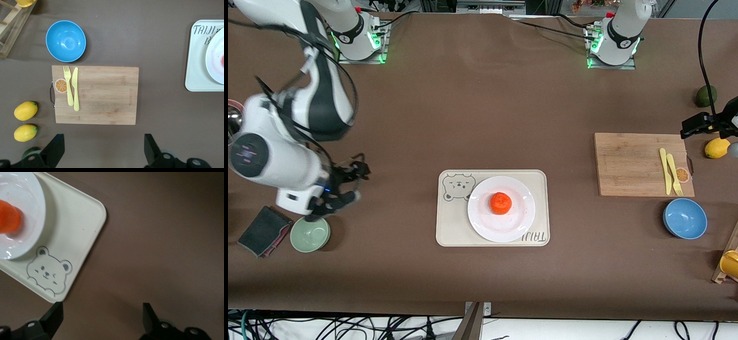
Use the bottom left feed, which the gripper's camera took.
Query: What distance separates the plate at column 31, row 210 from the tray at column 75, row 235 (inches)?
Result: 5.0 inches.
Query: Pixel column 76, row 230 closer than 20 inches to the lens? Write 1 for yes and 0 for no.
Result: 1
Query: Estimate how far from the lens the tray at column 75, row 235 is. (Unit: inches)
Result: 12.2 inches.
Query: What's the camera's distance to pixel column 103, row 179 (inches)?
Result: 11.4 inches.
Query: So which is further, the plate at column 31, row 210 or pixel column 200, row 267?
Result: The plate at column 31, row 210.
